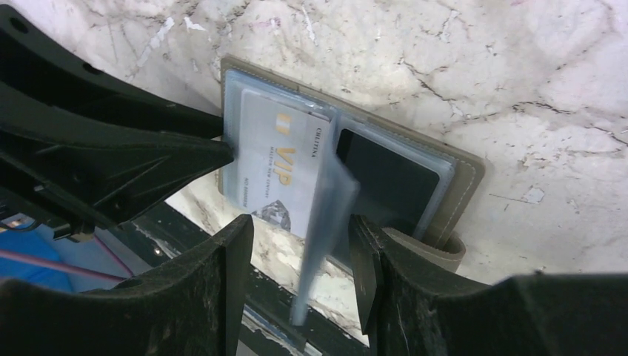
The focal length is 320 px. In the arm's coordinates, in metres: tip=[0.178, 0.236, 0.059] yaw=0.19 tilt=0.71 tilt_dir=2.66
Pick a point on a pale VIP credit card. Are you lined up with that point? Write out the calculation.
Pale VIP credit card: at (284, 133)
Where the gripper would land if lowered straight down: (326, 199)
Gap right in the picture ≈ -0.034 m
Gap up in the picture ≈ 0.027 m
Picture right, in the arm's axes = (cos(yaw), sin(yaw)) = (cos(0.19), sin(0.19)) = (0.982, 0.189)
Picture up, in the arm's axes = (-sin(yaw), cos(yaw)) = (-0.189, 0.982)
Move = gap right × picture right + gap up × picture up = -0.034 × (0.982, 0.189) + 0.027 × (-0.189, 0.982) = (-0.038, 0.020) m
Target = tip + move = (0.178, 0.236) + (-0.038, 0.020) = (0.140, 0.256) m
Distance to move = √((-0.038)² + 0.020²) = 0.043 m
Lined up (within 0.02 m)? 0.043 ≥ 0.02, so no
